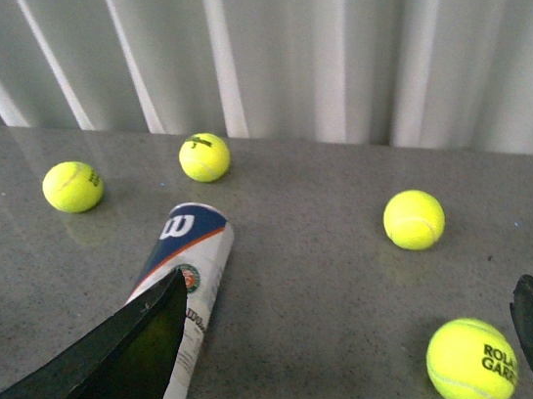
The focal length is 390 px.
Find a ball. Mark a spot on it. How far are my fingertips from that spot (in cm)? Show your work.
Where the fingertips would meet: pixel (342, 283), depth ≈ 10.0 cm
Ball: pixel (471, 364), depth ≈ 28.3 cm
Forward = object depth - fingertip depth = 28.3 - 10.0 = 18.3 cm
Right of the fingertips ≈ 10.9 cm
Down from the fingertips ≈ 10.1 cm
Distance = √(forward² + right² + down²) = √(18.3² + 10.9² + 10.1²) = 23.6 cm
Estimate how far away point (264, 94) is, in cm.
62.4
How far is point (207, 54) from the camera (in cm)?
60.6
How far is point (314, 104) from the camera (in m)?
0.63
